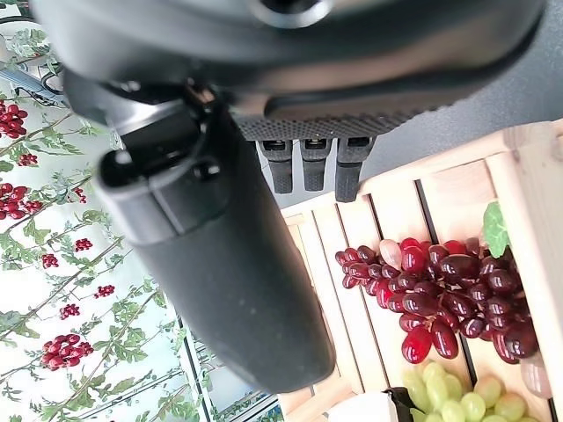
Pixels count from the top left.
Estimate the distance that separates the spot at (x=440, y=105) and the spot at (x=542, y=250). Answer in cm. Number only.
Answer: 11.6
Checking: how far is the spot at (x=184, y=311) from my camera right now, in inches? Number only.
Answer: 2.7
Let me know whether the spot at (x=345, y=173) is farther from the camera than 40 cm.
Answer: no
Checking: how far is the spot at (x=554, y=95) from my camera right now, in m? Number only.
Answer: 0.164
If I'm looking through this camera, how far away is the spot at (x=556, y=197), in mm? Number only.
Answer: 128
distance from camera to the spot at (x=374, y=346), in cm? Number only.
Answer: 31.9
